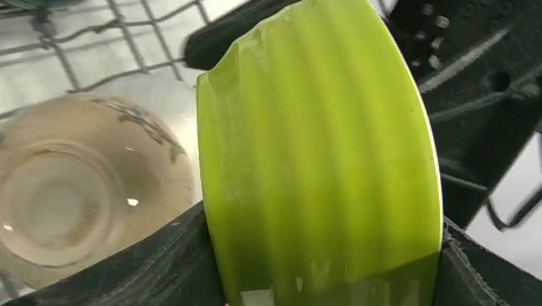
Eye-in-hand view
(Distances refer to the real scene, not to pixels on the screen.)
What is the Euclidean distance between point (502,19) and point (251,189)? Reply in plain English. The vector from point (502,19) to point (251,189) has a length of 13.5 centimetres.
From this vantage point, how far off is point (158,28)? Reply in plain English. Relative to the camera, point (158,28) sits at a depth of 49.2 centimetres.
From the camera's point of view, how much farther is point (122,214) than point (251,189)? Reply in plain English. Point (122,214) is farther from the camera than point (251,189) by 14.9 centimetres.
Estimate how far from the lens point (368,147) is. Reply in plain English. Seen from the camera, point (368,147) lies at a depth of 10.2 centimetres.
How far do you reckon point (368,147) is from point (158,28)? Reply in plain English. A string stretched from point (368,147) to point (158,28) would measure 42.4 centimetres.
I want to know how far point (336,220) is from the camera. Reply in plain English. Looking through the camera, point (336,220) is about 10.3 centimetres away.
